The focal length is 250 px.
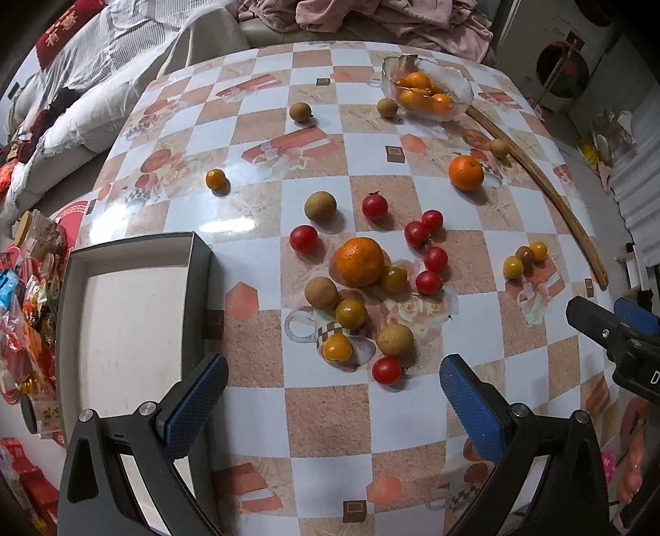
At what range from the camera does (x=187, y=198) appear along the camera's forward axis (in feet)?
0.761

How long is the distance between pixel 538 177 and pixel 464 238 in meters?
0.173

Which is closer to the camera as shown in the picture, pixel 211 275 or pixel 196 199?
pixel 211 275

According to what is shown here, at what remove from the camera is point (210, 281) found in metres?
0.208

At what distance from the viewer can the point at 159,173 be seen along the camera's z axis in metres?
0.244

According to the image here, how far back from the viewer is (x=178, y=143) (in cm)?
25.7

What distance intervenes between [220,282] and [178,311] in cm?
4.8

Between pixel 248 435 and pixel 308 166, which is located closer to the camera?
pixel 248 435

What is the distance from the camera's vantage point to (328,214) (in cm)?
21.1

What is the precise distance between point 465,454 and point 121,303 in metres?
0.364

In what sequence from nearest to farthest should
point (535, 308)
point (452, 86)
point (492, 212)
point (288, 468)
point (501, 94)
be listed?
1. point (288, 468)
2. point (535, 308)
3. point (492, 212)
4. point (452, 86)
5. point (501, 94)

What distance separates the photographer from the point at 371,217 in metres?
0.213

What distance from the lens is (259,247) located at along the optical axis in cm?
21.6

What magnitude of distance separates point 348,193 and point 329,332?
0.425 ft

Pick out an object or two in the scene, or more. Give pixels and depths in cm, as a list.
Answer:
- tangerine (359, 262): 18.0 cm
- checked table (330, 412): 18.0 cm
- empty white-lined box (123, 313): 19.4 cm

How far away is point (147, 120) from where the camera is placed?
28.0cm

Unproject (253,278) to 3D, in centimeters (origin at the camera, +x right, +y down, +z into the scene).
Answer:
(-6.7, -0.3, 20.9)

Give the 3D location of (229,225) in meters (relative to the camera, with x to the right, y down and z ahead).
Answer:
(-0.097, -0.053, 0.222)
